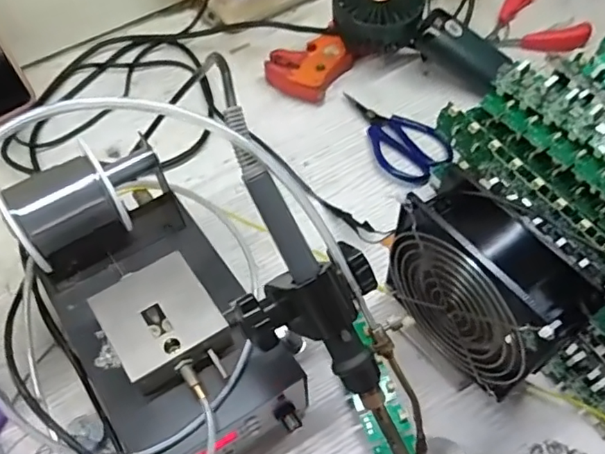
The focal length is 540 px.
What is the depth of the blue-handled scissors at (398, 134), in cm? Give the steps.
Edges: (345, 94), (452, 163)
Physical size parallel to the image plane ≈ 12.1 cm
Size in the image = √((452 - 345)² + (163 - 94)²) = 127 px
Distance = focal length × physical size / size in the image = 540 × 12.1 / 127 = 51.4 cm
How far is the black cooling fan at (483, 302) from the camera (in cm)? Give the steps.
Edges: (405, 198), (565, 344)
Physical size parallel to the image plane ≈ 14.0 cm
Size in the image = √((565 - 405)² + (344 - 198)²) = 217 px
Distance = focal length × physical size / size in the image = 540 × 14.0 / 217 = 34.8 cm
